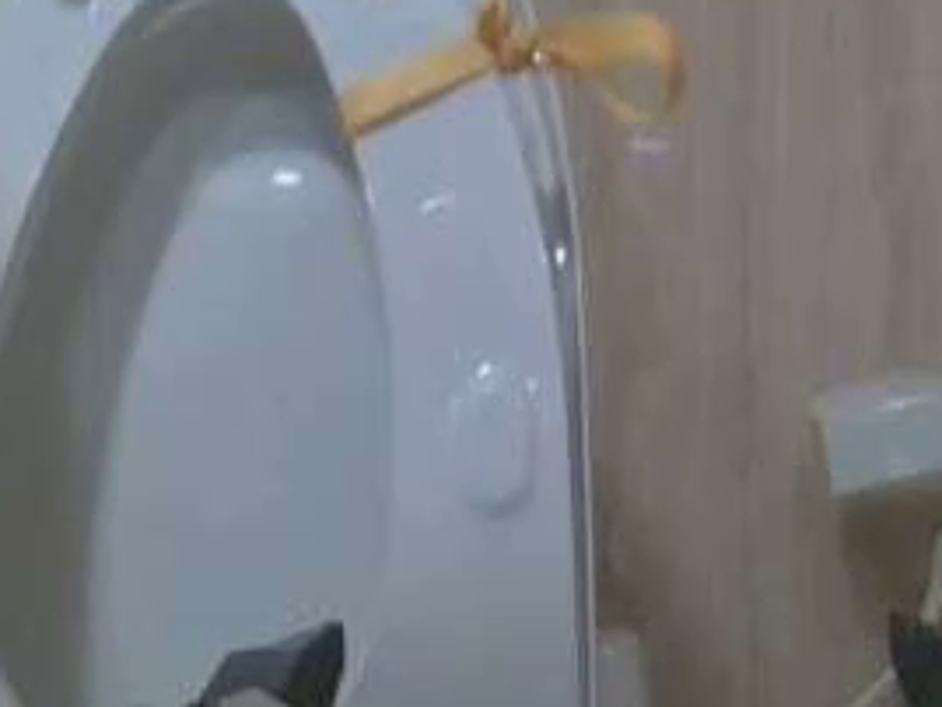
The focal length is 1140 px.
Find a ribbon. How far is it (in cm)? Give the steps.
Position in the image: (586, 47)
Opposite edges: (392, 67), (682, 56)
Apparent size = √((682 - 392)² + (67 - 56)²) = 290 px
Real size ≈ 13.9 cm
Depth = focal length · real size / apparent size = 1140 · 13.9 / 290 = 54.6 cm
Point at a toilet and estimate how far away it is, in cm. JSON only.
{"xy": [190, 376], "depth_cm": 59.5}
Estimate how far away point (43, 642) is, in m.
0.562
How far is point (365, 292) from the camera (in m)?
0.594
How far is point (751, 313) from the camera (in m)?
0.857
